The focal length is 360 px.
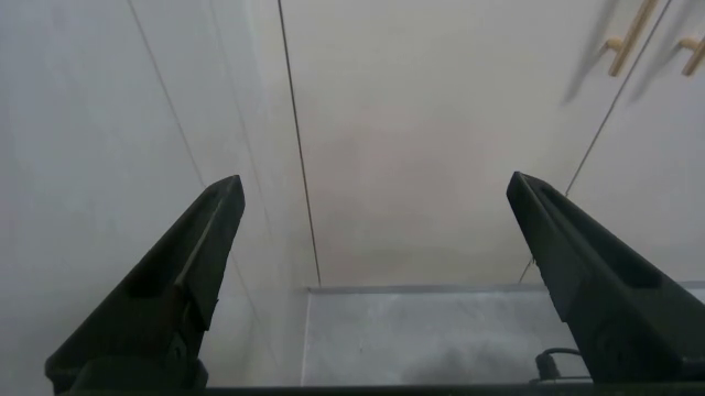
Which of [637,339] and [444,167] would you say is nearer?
[637,339]

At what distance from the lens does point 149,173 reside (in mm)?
188

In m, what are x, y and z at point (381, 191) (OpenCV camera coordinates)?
(0.045, -0.018, 0.546)

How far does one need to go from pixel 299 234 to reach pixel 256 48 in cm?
31.8

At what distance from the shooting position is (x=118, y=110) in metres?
0.163

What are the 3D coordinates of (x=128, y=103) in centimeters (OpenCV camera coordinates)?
(-10.7, -4.8, 17.0)

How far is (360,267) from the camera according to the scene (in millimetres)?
695

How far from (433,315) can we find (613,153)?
1.500 feet

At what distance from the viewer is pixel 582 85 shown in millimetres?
421

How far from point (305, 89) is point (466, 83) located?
0.630ft

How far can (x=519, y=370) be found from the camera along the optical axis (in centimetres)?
70.2

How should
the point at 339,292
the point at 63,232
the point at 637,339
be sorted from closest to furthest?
the point at 637,339 < the point at 63,232 < the point at 339,292

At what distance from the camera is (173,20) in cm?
21.6

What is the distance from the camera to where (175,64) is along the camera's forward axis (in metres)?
0.216

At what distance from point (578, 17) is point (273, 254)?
0.445 m

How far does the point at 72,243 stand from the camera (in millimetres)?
138

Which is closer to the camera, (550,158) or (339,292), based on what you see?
(550,158)

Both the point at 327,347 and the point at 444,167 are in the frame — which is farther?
the point at 327,347

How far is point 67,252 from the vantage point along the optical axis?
137mm

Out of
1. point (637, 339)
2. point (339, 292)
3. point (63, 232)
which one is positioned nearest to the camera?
point (637, 339)

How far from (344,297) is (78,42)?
0.712m

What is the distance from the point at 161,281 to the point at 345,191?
46.6 cm

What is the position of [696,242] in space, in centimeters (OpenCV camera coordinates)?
(59.9, 6.7, 61.6)
